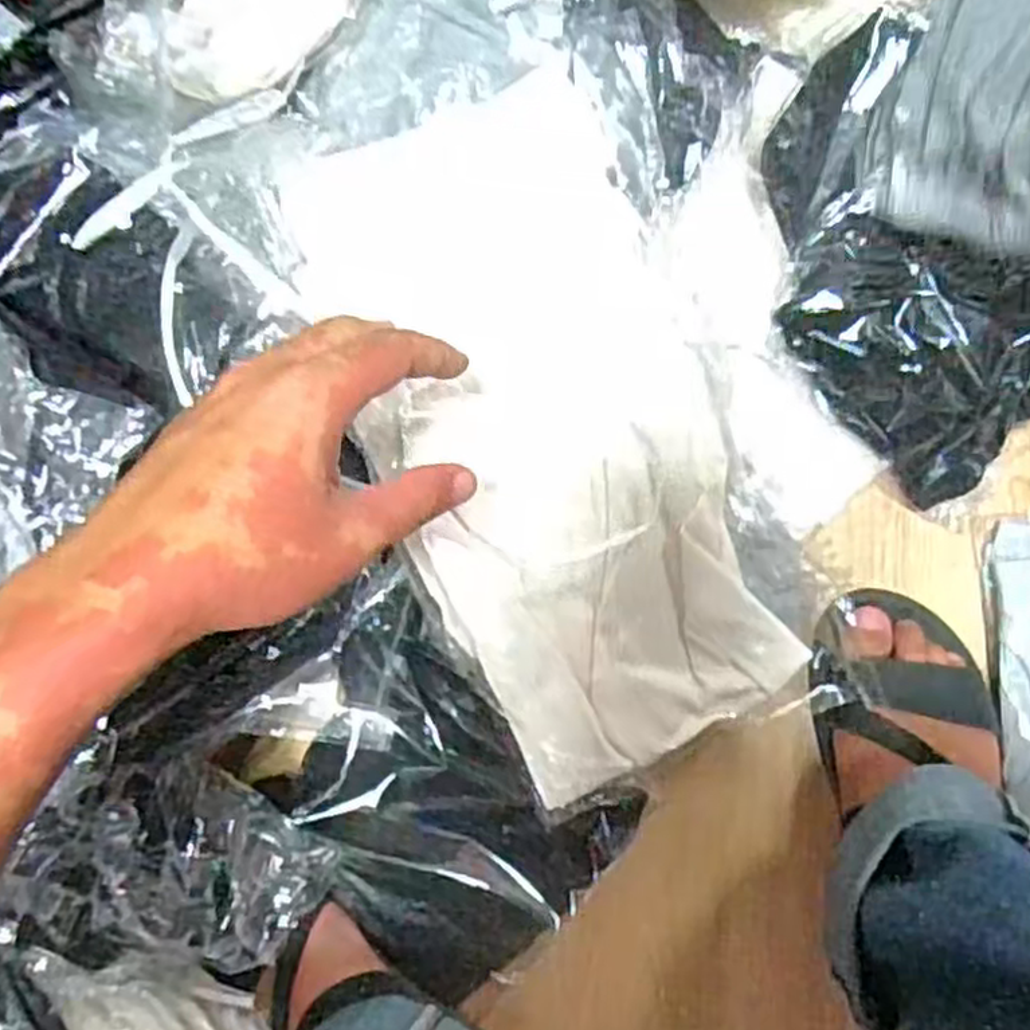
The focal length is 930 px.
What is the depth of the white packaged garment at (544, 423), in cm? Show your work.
Edges: (427, 120), (679, 745)
Actual size ≈ 36.6 cm
Apparent size = sqrt((679 - 427)^2 + (745 - 120)^2) = 674 px
Depth = focal length * actual size / apparent size = 930 * 36.6 / 674 = 50.5 cm
